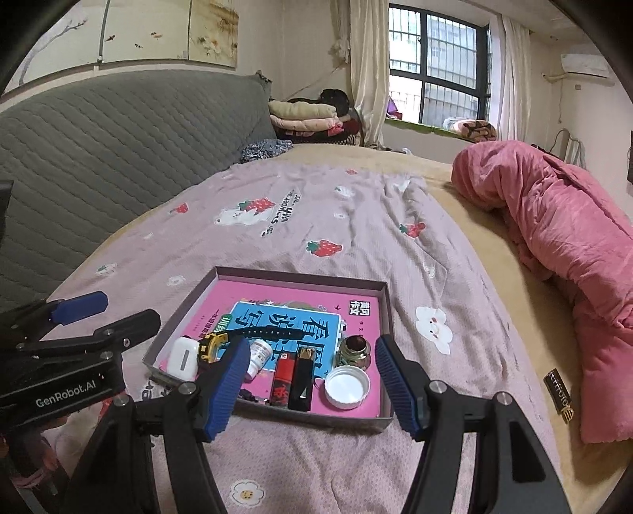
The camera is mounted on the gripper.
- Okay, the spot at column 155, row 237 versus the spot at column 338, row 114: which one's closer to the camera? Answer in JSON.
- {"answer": "spot at column 155, row 237"}
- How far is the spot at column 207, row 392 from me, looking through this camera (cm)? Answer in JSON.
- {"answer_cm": 7.1}
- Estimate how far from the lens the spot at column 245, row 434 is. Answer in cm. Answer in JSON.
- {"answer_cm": 21.1}
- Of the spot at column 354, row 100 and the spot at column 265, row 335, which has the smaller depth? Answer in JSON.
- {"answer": "spot at column 265, row 335"}
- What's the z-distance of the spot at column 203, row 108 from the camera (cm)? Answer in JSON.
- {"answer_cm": 85.8}
